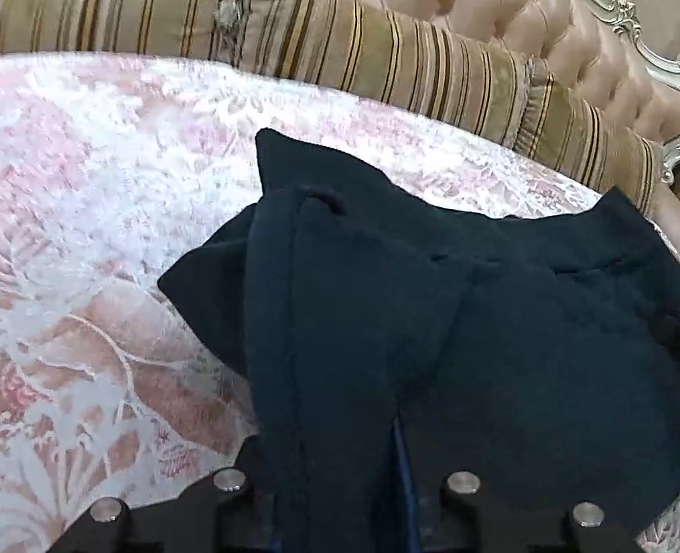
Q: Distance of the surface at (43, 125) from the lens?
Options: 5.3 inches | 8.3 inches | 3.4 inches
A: 8.3 inches
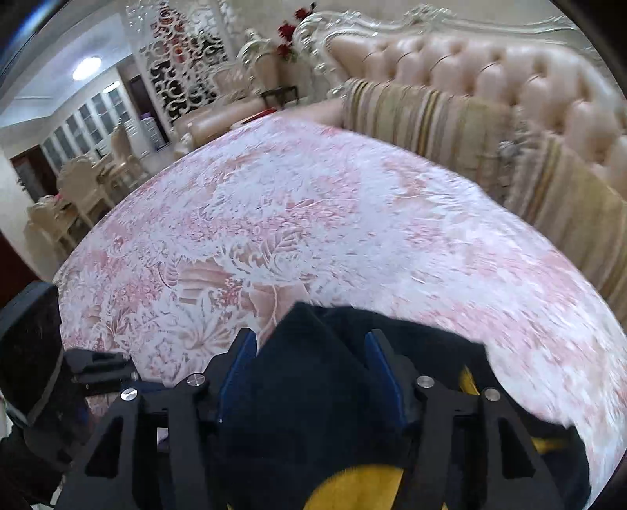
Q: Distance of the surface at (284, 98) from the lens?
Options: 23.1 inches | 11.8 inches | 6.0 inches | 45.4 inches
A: 45.4 inches
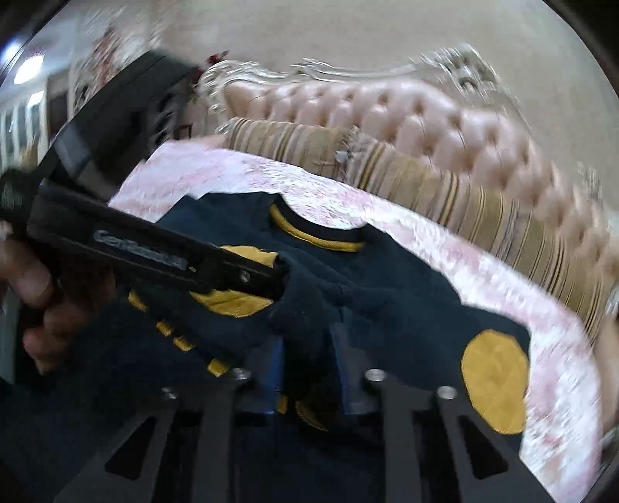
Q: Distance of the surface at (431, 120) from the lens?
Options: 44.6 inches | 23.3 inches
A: 23.3 inches
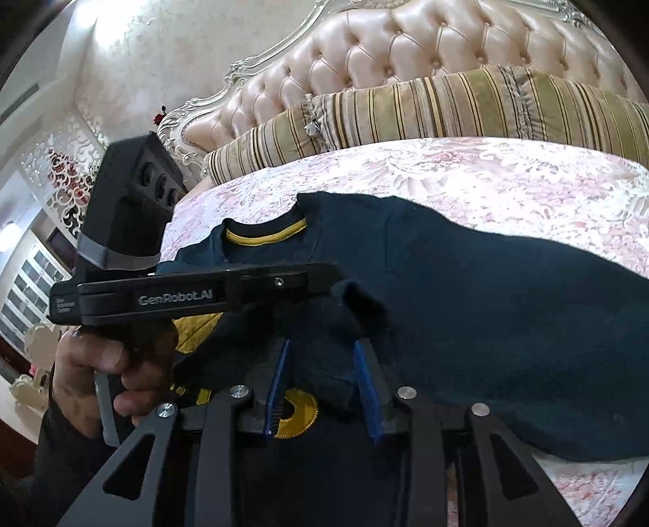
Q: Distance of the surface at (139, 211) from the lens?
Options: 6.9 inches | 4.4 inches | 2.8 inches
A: 4.4 inches
